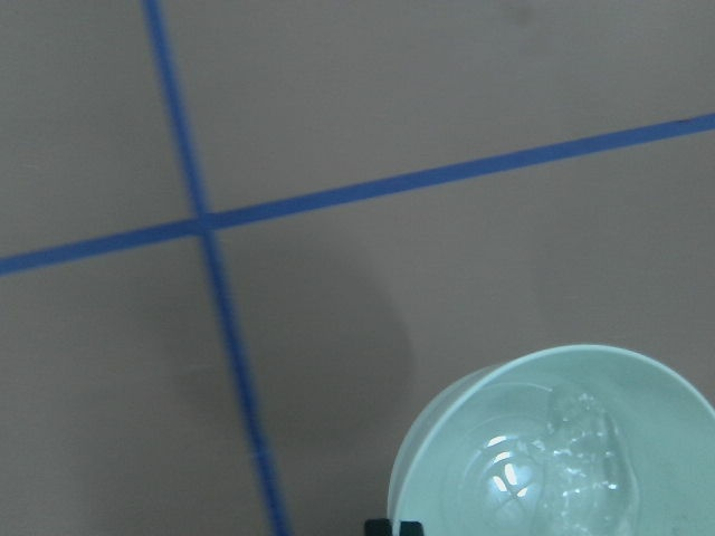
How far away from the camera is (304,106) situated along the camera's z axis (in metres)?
0.316

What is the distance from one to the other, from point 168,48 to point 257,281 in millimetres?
152

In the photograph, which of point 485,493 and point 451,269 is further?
point 451,269

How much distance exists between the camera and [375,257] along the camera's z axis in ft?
1.031

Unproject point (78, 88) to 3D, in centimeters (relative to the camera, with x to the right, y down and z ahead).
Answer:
(-16.9, -11.0, 31.3)

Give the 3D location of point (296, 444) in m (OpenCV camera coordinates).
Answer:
(-0.036, 0.105, 0.310)

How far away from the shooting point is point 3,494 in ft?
1.002

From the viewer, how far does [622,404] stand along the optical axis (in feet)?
0.691

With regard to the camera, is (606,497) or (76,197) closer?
(606,497)

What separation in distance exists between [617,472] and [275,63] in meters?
0.282

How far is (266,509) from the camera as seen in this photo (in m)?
0.308

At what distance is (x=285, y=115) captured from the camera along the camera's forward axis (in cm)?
31.6

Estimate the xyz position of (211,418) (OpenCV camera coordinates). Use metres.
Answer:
(-0.087, 0.088, 0.309)

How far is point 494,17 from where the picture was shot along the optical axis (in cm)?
32.2

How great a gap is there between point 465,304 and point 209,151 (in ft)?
0.593

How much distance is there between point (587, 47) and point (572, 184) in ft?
0.286

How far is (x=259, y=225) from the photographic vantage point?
313 millimetres

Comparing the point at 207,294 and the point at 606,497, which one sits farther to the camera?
the point at 207,294

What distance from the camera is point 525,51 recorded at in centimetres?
32.1

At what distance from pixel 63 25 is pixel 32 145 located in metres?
0.076

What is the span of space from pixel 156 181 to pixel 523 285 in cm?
23.1
